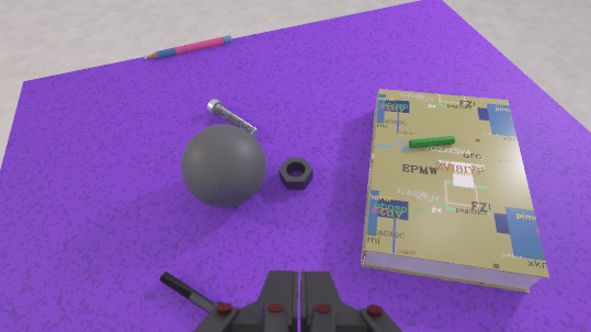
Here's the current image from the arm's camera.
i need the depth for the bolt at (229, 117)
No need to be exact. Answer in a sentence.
It's about 14in away.
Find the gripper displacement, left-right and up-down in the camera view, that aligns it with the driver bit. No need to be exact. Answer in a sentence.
You'd go 4in to the right and 2in up.
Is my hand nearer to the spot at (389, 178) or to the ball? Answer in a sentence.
The ball is the closer one.
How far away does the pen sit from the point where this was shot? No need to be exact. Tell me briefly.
17in from the camera.
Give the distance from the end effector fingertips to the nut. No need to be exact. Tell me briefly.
7in in a straight line.
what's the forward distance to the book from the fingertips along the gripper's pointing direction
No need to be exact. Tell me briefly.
Roughly 5in.
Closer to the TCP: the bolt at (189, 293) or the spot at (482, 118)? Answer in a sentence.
The answer is the bolt at (189, 293).
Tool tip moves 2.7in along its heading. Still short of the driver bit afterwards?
Yep.
